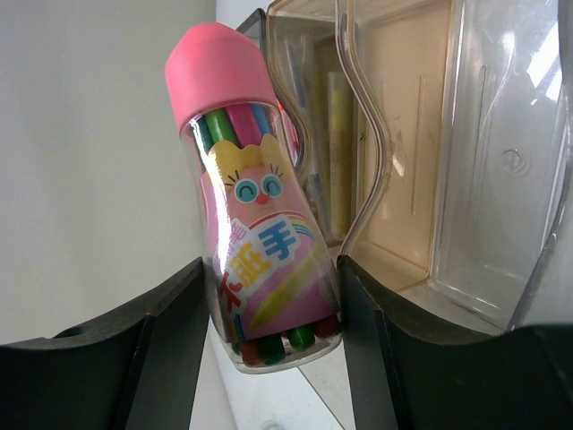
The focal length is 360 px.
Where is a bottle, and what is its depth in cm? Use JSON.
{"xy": [271, 284], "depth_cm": 11.3}
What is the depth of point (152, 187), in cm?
67.7
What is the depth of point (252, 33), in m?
0.222
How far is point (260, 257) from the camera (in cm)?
11.5
